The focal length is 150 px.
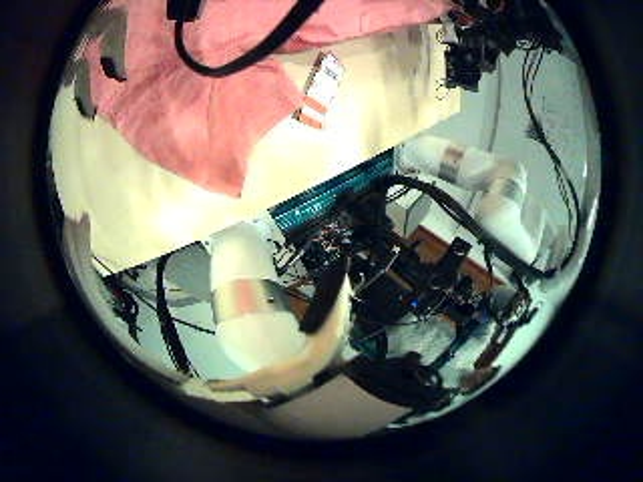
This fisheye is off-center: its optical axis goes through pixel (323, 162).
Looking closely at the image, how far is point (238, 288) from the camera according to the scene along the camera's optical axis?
0.385 ft

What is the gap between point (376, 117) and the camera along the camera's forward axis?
242mm

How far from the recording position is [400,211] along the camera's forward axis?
3.363 feet

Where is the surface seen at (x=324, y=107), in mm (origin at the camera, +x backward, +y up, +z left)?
(-188, 71, -1)

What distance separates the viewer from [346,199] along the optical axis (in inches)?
13.21

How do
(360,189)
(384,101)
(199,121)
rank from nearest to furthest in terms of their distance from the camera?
(199,121) → (384,101) → (360,189)

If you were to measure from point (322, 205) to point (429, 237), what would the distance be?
56.13 inches

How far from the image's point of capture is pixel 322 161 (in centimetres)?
21.8

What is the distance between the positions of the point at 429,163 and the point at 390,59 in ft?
0.779

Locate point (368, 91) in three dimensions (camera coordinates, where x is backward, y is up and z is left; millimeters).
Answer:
(-214, 109, -68)

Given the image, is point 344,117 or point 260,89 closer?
point 260,89

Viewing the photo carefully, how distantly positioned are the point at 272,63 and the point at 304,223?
0.968 feet

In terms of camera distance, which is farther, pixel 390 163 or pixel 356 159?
pixel 390 163

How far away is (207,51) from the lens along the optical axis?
95 millimetres

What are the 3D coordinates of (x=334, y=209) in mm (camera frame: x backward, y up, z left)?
(-338, -107, -24)

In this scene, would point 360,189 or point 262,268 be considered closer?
point 262,268

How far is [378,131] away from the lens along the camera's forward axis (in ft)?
0.836

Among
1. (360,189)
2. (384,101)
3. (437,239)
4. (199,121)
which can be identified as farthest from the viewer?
(437,239)

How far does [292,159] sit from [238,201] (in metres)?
0.089

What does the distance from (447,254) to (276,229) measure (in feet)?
0.938

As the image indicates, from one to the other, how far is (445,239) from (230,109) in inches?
66.08

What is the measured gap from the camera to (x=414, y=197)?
100.2 cm

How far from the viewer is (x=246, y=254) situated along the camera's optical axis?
16.6cm
